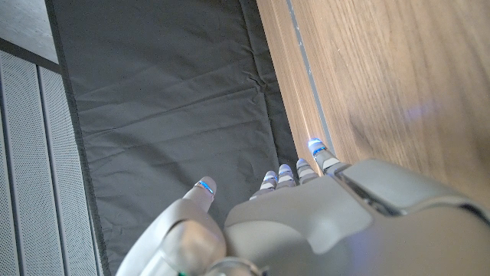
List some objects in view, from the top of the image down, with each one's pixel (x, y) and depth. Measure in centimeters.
1. black fabric sheet: [168, 96]; 65.1 cm
2. gray perforated panel: [73, 207]; 121.7 cm

